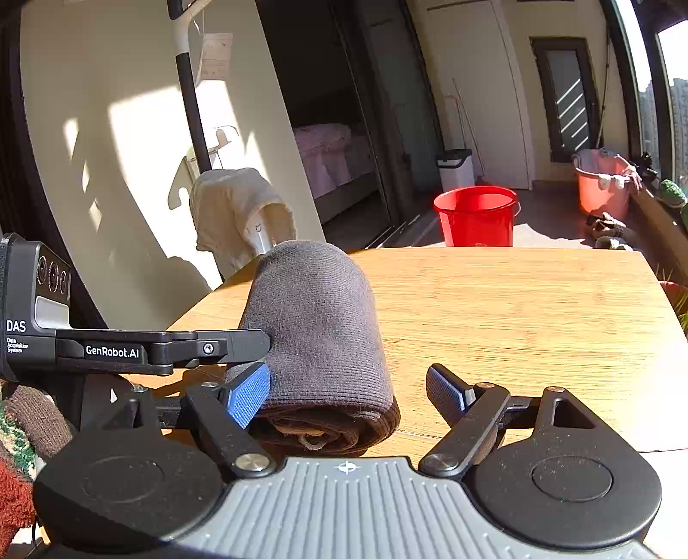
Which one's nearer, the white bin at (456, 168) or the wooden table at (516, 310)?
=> the wooden table
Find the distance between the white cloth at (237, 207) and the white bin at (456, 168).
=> around 65.0 inches
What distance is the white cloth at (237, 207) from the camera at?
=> around 20.3 inches
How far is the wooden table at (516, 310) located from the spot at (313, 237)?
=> around 34.6 inches
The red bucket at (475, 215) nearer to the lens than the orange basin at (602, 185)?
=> yes
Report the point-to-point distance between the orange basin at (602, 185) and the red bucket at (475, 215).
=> around 38.9 inches
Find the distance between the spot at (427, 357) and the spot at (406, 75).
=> around 87.9 inches
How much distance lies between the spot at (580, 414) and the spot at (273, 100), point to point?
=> around 41.9 inches
